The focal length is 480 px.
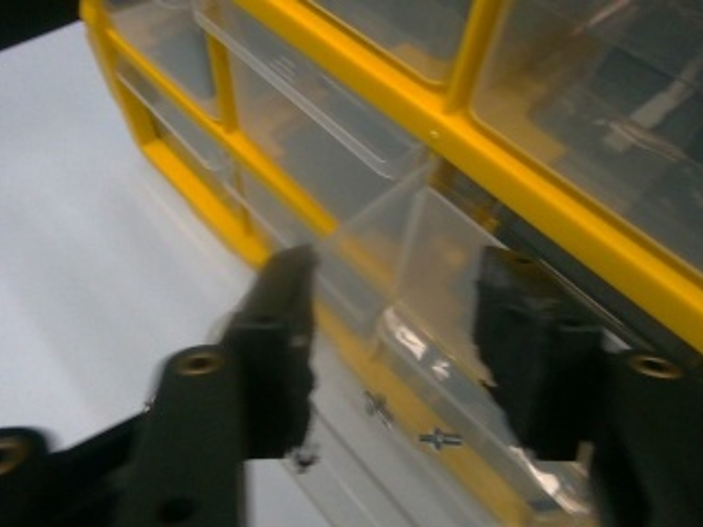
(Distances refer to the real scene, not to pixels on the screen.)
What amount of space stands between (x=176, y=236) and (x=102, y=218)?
0.060 metres

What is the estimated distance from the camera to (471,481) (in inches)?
10.55

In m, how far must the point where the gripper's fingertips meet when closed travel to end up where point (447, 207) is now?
0.045

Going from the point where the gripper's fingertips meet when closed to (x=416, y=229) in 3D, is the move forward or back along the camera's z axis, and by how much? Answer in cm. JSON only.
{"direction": "forward", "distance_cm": 4.9}

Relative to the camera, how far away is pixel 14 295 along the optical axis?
324mm

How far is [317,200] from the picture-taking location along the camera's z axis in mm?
225

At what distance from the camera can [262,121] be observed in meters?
0.222

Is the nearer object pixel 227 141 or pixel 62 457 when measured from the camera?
pixel 62 457

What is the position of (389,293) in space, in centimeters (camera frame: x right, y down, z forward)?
(1.6, 1.2, 19.8)

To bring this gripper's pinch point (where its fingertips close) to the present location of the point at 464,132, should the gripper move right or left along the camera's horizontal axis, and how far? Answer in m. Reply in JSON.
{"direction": "right", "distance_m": 0.023}

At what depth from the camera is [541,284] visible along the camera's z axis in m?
0.088

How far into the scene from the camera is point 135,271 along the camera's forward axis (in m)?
0.340

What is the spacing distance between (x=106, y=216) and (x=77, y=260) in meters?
0.041

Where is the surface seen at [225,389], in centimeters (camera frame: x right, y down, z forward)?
(-1.7, 1.7, 6.5)

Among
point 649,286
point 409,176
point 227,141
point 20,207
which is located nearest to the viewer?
point 649,286

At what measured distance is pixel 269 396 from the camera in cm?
7.8

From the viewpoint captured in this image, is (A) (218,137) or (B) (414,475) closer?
(A) (218,137)

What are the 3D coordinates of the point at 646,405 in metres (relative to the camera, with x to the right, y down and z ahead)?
(0.039, 0.019, 0.062)

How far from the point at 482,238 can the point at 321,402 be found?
199mm

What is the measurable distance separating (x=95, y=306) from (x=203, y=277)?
7.4cm

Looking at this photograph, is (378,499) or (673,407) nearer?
(673,407)

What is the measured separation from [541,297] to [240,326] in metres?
0.052

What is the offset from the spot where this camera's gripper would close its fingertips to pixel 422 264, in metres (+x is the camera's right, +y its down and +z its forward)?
(0.017, -0.008, 0.059)

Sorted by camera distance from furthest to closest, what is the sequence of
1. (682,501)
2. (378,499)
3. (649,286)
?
(378,499) → (649,286) → (682,501)

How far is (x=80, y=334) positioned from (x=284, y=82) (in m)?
0.238

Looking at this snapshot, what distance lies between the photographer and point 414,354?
21.4 cm

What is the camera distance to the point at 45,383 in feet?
0.970
